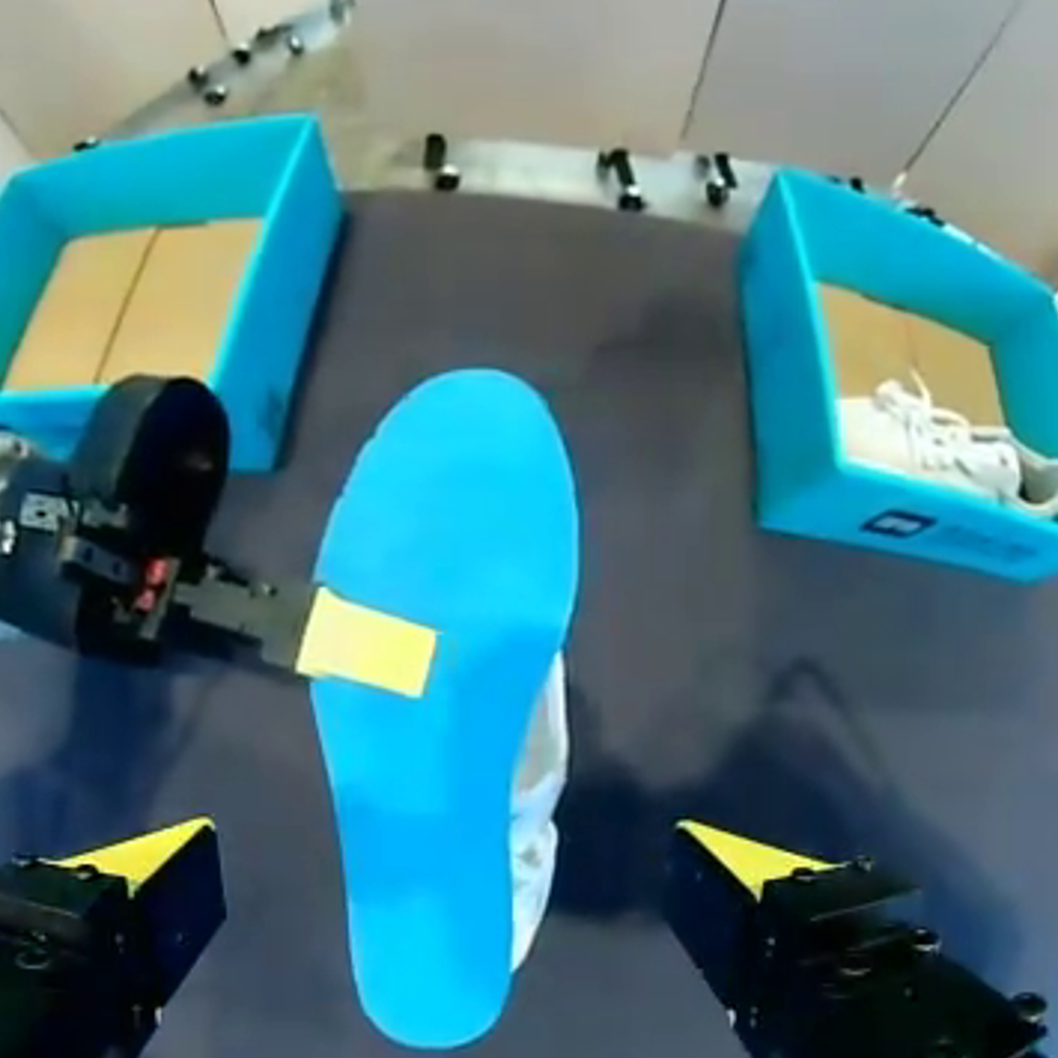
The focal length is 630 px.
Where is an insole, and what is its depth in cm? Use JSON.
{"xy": [454, 514], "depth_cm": 21.6}
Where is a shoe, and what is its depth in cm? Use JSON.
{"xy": [898, 430], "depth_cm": 41.1}
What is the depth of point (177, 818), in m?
0.46
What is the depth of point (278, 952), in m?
0.44
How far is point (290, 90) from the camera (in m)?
1.59
